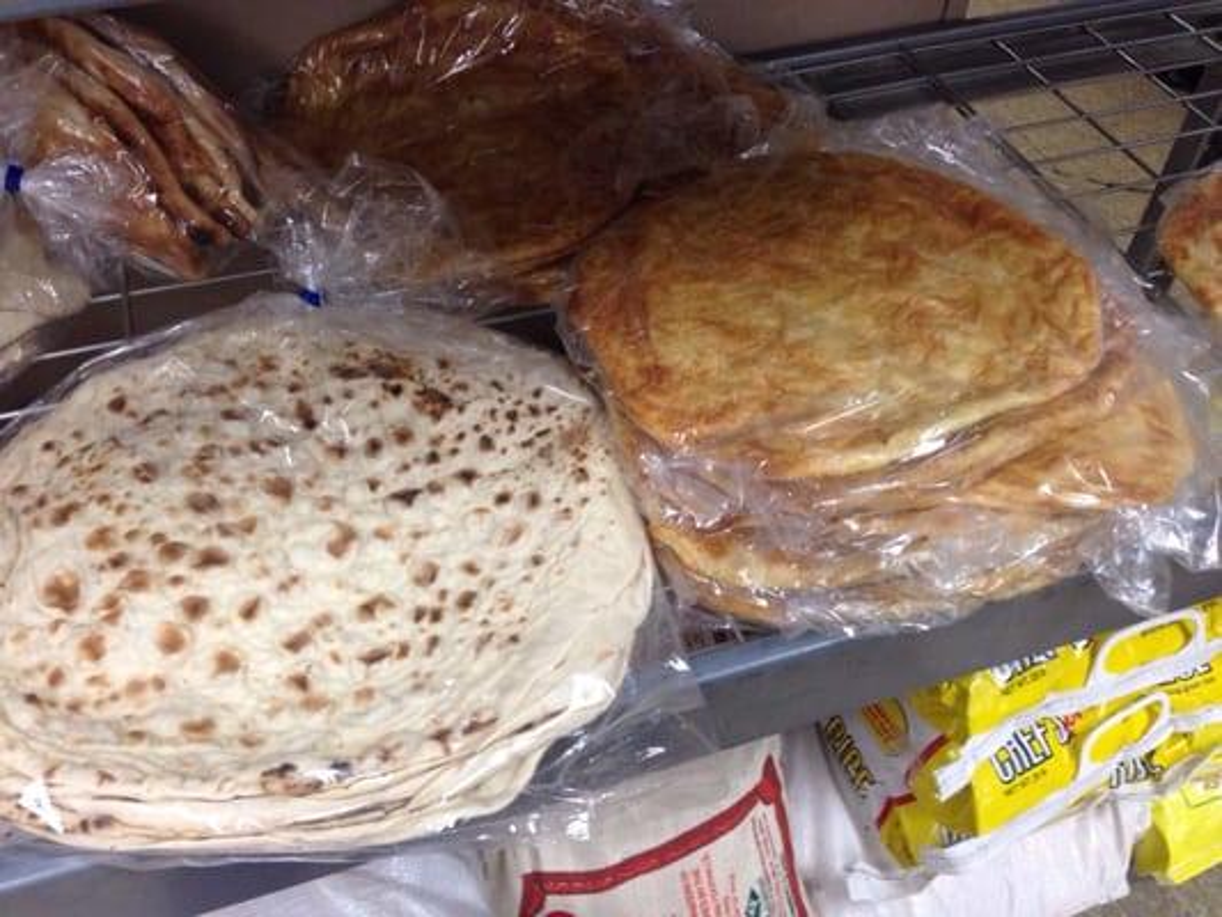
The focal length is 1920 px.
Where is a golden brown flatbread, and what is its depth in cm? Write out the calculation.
Position in the image: (833, 315)
Endpoints: (572, 315), (1099, 310)
Apparent span = √((1099 - 572)² + (315 - 310)²) = 527 px
Actual span ≈ 30.0 cm
Depth = focal length × actual span / apparent span = 1920 × 30.0 / 527 = 109.3 cm
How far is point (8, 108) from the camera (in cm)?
112.5
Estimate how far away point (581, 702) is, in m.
0.976
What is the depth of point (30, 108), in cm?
113.0
